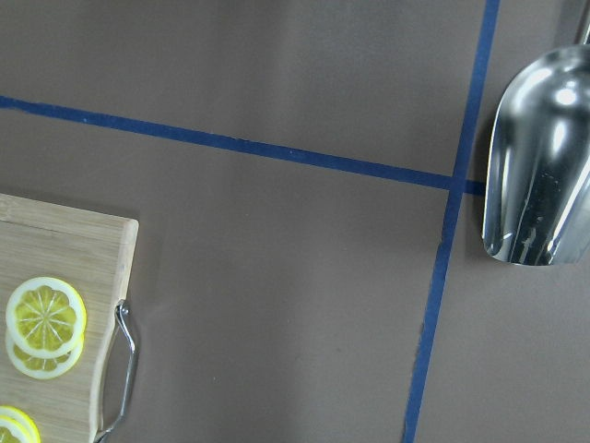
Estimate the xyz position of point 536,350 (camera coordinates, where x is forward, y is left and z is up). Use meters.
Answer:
(0.317, -0.179, -0.097)

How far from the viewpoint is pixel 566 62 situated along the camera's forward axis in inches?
11.05

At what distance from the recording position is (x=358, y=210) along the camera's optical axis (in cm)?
32.3

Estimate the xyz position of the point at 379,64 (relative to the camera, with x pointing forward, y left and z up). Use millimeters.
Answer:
(322, -63, 118)

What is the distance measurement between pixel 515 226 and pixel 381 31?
0.17 metres

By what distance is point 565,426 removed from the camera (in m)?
0.32

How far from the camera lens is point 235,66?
1.074 feet

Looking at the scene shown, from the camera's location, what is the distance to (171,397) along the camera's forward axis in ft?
1.08

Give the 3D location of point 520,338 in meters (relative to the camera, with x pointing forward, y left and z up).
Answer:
(0.318, -0.168, -0.088)

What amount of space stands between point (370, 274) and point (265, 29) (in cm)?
20.3

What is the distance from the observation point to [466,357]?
0.32 meters

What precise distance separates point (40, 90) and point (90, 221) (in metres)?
0.12

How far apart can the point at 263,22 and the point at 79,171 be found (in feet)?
0.60

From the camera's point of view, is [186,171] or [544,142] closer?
[544,142]

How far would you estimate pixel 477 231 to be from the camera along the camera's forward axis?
31.9 cm

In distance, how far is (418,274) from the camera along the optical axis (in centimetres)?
32.1

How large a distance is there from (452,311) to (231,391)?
7.04 inches

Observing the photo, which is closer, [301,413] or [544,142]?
[544,142]

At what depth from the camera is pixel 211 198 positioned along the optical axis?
0.33m

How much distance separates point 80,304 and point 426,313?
257 mm

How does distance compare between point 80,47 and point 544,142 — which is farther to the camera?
point 80,47
